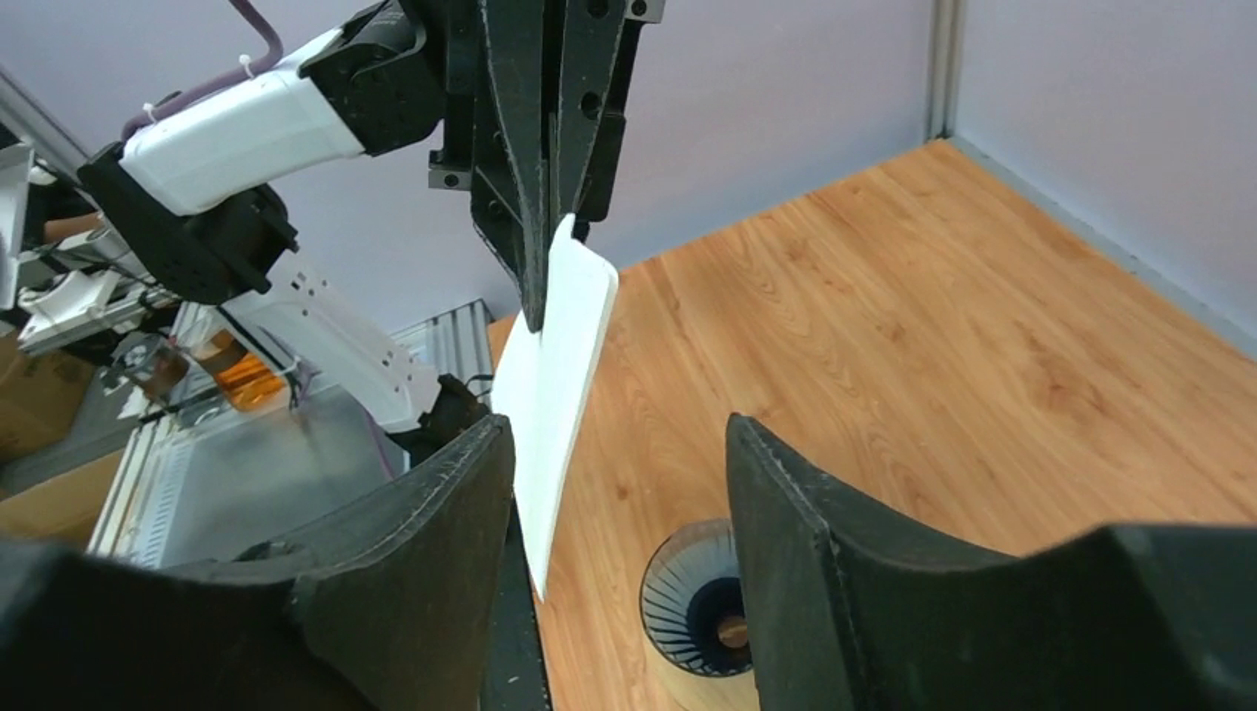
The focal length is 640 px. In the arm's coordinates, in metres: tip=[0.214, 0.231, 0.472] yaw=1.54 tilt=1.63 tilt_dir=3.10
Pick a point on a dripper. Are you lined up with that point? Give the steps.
Dripper: pixel (685, 593)
Where the gripper would land if it went straight down: below the image
Gap right in the image ≈ -0.028 m
Gap up in the image ≈ 0.086 m
Image right, in the arm's axes = (cos(yaw), sin(yaw)) = (cos(1.54), sin(1.54)) = (0.031, 1.000)
Image up, in the arm's axes = (-sin(yaw), cos(yaw)) = (-1.000, 0.031)
Move = gap right · image right + gap up · image up = -0.028 · (0.031, 1.000) + 0.086 · (-1.000, 0.031) = (-0.087, -0.025) m
Goal = tip + move = (0.214, 0.231) + (-0.087, -0.025) = (0.127, 0.206) m
Distance to move = √((-0.087)² + (-0.025)²) = 0.091 m
Lined up (within 0.02 m)? 0.091 ≥ 0.02, so no
